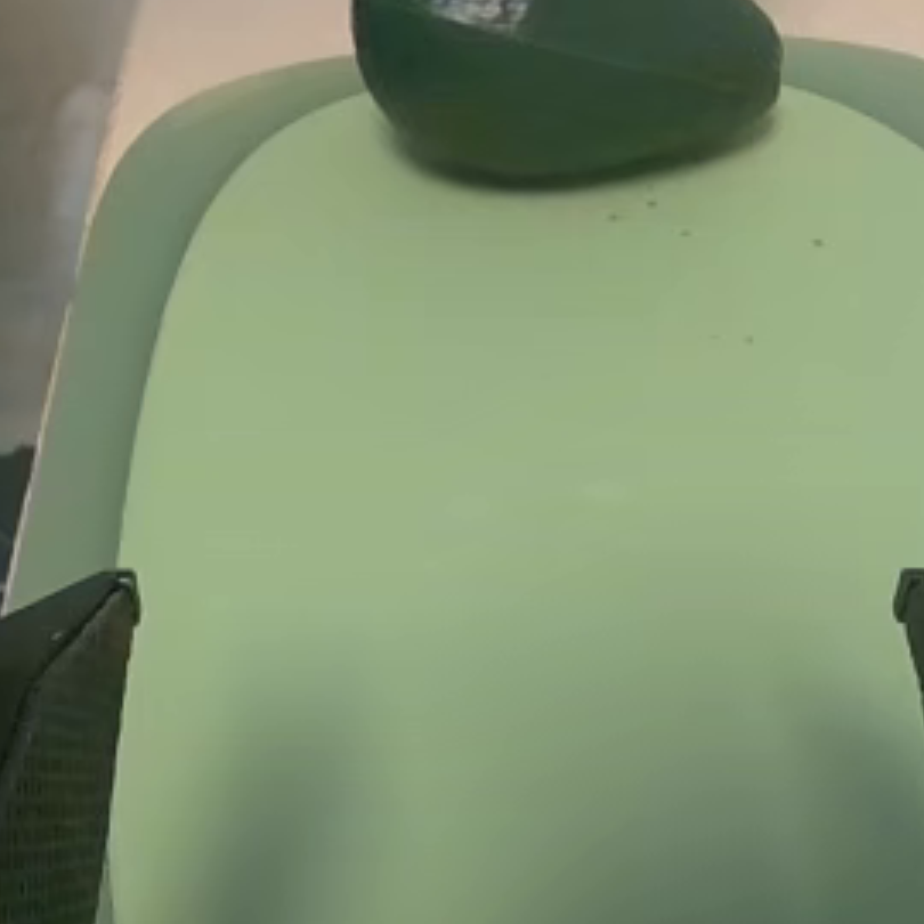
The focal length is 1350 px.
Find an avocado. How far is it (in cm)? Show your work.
Location: (542, 42)
Endpoints: (354, 32), (775, 32)
Span in the image = 775 - 354 = 421 px
Actual span ≈ 9.0 cm
Depth = focal length * actual span / span in the image = 1350 * 9.0 / 421 = 28.9 cm
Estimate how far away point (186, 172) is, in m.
0.310
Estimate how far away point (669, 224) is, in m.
0.289
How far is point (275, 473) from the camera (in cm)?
23.9
